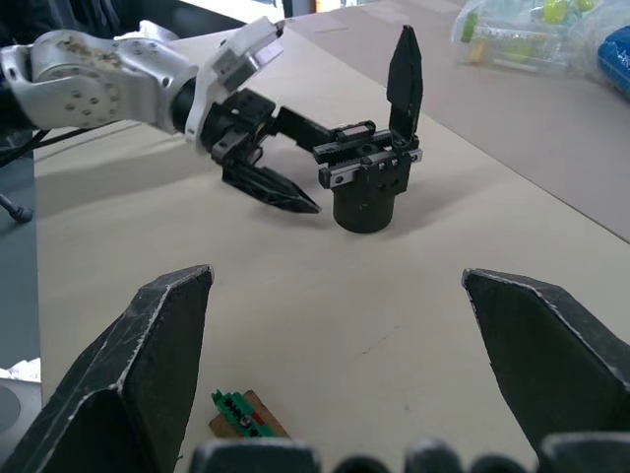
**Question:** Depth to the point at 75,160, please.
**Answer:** 14.6 in or so.

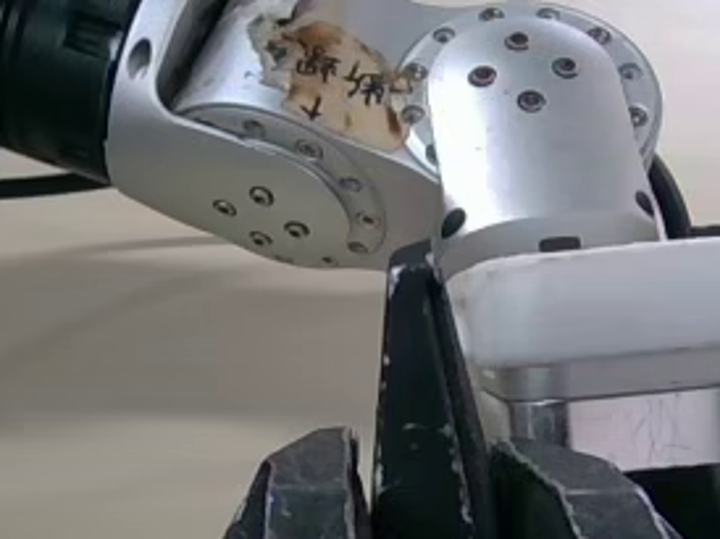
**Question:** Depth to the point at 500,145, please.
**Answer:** 7.8 in or so.

